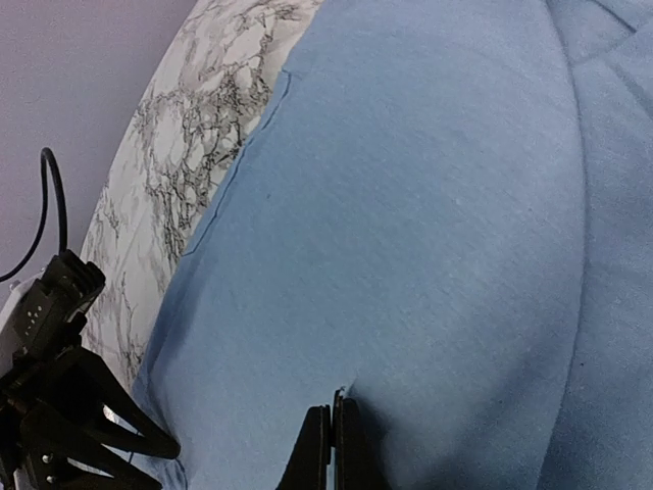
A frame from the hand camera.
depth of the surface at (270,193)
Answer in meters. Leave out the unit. 0.165
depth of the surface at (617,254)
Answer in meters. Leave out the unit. 0.069
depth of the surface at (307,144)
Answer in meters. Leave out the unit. 0.155
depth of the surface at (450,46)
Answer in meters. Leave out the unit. 0.110
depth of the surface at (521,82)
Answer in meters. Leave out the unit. 0.093
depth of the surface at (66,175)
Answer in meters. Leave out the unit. 0.450
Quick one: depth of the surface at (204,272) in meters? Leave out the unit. 0.189
